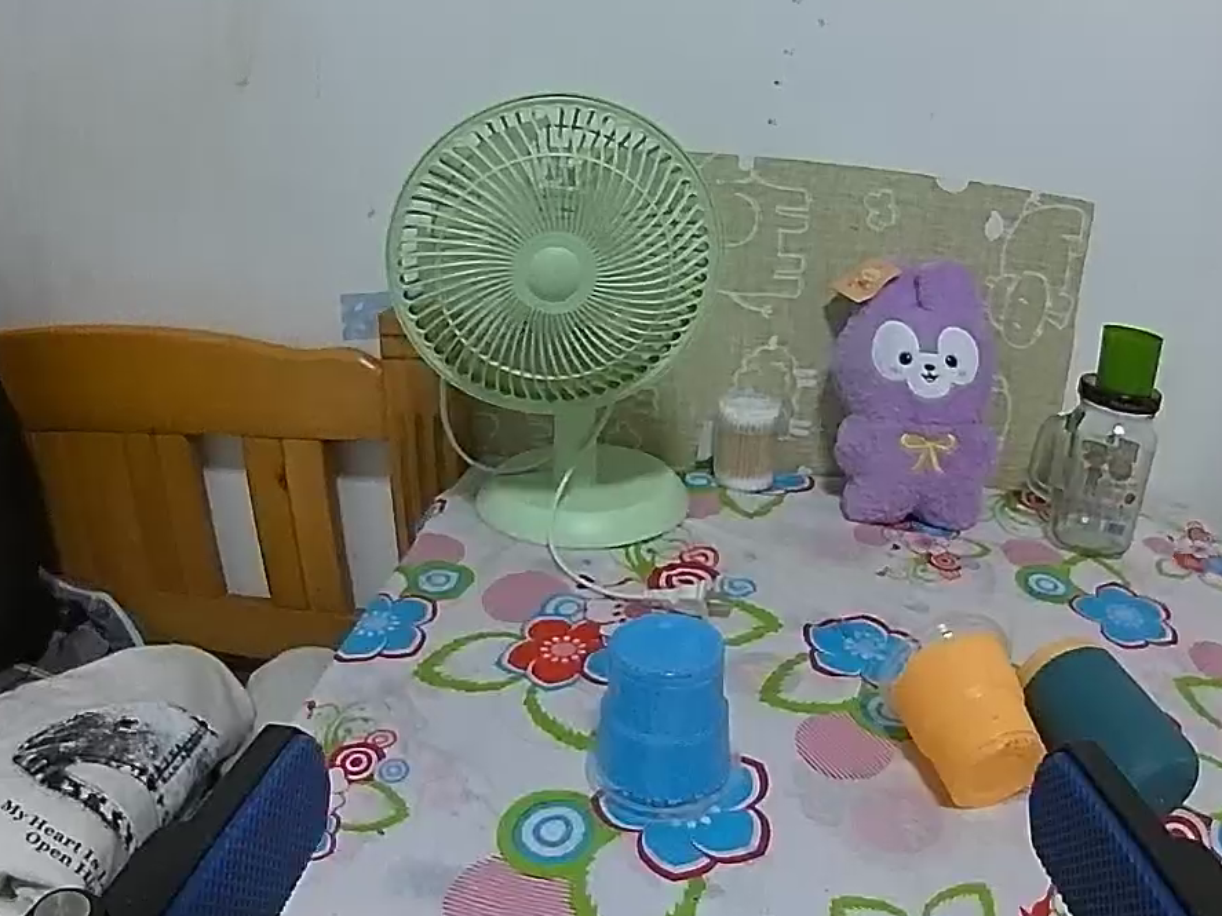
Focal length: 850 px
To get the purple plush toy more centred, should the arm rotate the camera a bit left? No
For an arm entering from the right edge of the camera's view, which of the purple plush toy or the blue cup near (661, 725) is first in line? The purple plush toy
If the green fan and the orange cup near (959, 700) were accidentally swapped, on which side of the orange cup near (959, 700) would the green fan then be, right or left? Right
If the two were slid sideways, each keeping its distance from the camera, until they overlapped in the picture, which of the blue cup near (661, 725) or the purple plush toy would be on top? The blue cup
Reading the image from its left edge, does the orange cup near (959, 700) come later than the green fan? Yes
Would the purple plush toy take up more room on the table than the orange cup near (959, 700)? Yes
